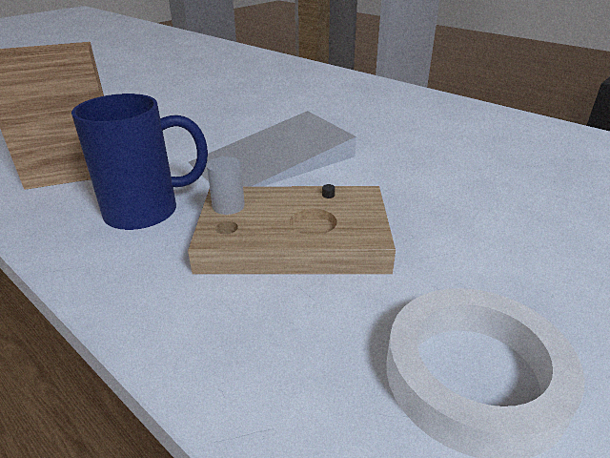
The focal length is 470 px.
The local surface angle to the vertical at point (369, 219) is 90 degrees.
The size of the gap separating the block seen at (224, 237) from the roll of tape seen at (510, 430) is 0.050 meters.
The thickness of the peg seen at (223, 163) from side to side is 0.028 meters.
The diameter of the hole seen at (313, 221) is 0.039 meters.
